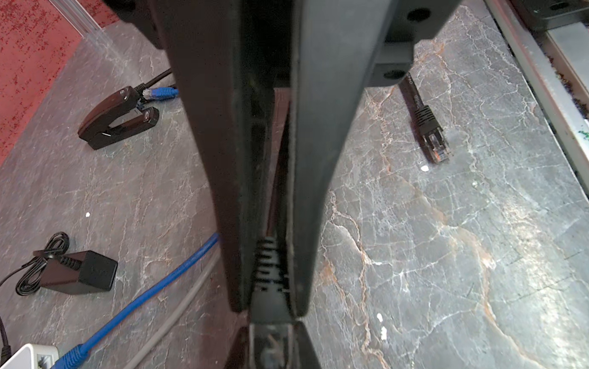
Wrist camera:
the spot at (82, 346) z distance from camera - 21.5 centimetres
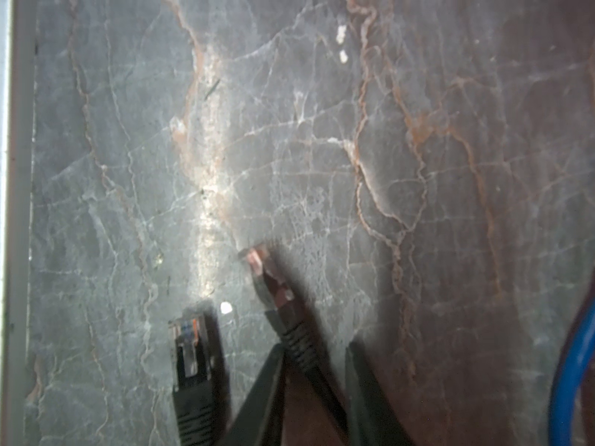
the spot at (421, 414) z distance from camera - 9.8 centimetres
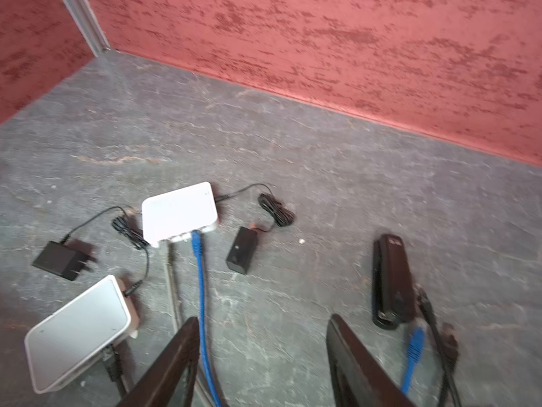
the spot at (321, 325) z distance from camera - 28.5 centimetres
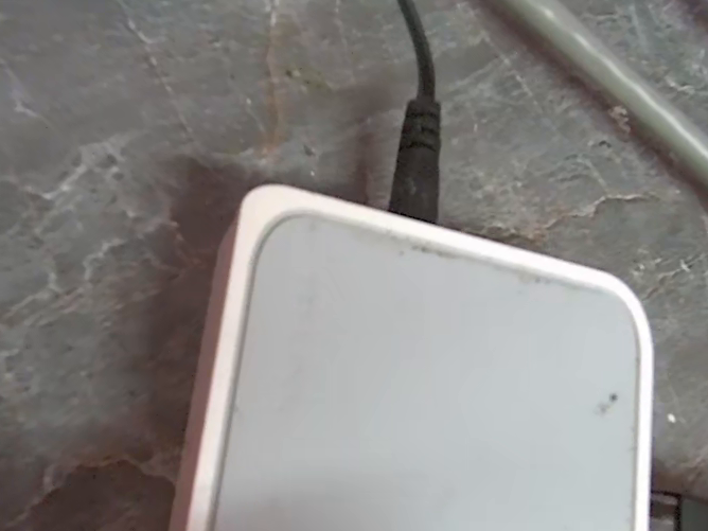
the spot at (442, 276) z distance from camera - 10.7 centimetres
